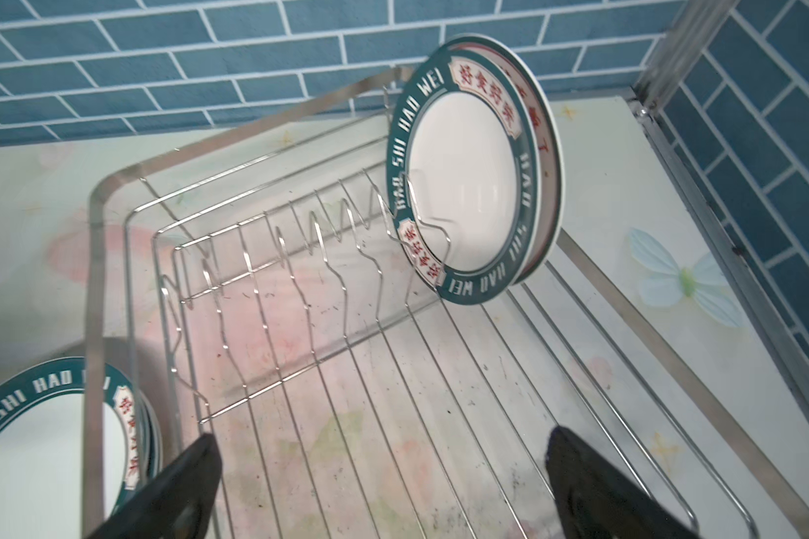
The along-axis distance from the fingertips to the green lettered-rim plate near (461, 179) works out to 0.21 meters.
The along-axis distance from the fingertips to the red-rimmed plate near (551, 163) works out to 0.13 meters.
The horizontal and vertical correction to target the red-rimmed plate near (551, 163) is 0.10 meters to the right and 0.05 meters up.
To line up with the green lettered-rim plate near (461, 179), the gripper must shift right.
